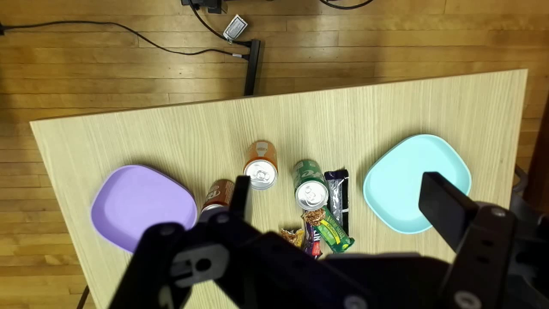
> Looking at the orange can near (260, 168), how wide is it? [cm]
5.1 centimetres
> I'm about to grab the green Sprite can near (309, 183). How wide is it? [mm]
50 millimetres
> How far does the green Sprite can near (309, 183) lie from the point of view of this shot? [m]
0.510 metres
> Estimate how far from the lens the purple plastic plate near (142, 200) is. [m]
0.621 metres
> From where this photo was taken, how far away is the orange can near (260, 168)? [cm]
50.1 centimetres
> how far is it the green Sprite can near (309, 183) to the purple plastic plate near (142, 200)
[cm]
34.2 centimetres
